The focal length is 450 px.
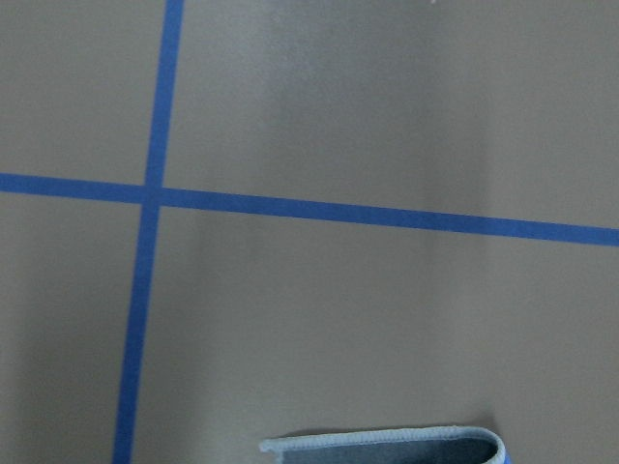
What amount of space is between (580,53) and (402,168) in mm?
128

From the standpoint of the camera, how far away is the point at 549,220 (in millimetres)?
259

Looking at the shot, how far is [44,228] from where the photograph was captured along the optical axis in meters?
0.241

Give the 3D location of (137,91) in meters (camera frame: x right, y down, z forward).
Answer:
(-0.095, -0.077, 0.246)

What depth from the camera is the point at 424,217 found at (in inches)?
10.02

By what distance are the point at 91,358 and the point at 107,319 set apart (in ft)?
0.073

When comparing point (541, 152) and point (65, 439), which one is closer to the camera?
point (65, 439)

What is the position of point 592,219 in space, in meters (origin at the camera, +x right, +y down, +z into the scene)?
(0.165, -0.006, 0.261)

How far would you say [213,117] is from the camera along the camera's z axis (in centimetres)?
24.8

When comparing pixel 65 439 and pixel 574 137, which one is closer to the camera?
pixel 65 439

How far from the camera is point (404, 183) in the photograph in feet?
0.834

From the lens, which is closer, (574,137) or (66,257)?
(66,257)

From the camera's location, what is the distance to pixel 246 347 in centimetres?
24.6

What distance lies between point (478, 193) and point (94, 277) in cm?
21.9

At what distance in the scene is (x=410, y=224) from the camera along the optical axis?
0.254m

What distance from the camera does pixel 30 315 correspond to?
23.9cm

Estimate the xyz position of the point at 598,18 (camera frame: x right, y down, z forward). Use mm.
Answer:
(171, -126, 265)

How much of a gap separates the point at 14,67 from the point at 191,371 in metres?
0.192

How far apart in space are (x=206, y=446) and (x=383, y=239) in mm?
150

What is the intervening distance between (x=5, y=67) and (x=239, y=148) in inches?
5.27

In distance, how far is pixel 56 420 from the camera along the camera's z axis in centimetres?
23.9
